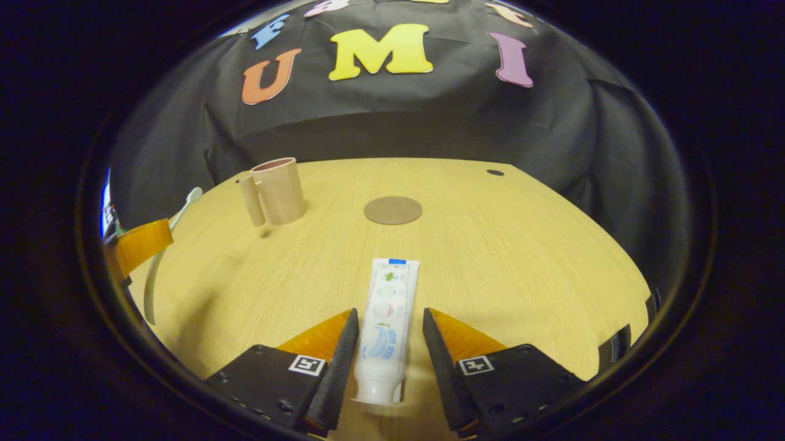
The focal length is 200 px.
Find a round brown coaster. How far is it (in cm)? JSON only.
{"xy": [390, 210], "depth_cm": 32.9}
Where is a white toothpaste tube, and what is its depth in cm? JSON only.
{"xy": [380, 360], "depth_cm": 11.0}
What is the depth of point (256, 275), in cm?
19.3
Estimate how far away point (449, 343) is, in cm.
9.3
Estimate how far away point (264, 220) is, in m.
0.254
